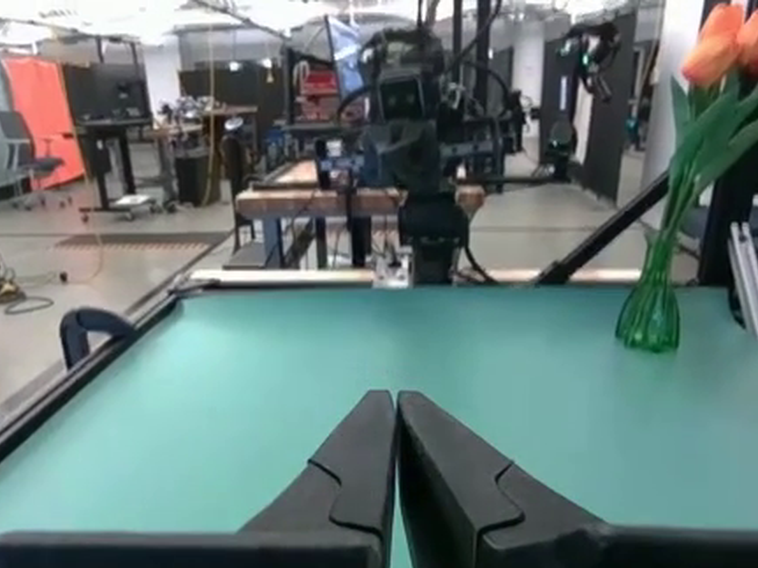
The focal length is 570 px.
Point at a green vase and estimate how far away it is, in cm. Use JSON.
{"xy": [646, 322], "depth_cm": 61.9}
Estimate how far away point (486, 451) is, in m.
0.08
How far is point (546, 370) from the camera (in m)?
0.58
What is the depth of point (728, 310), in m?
0.69
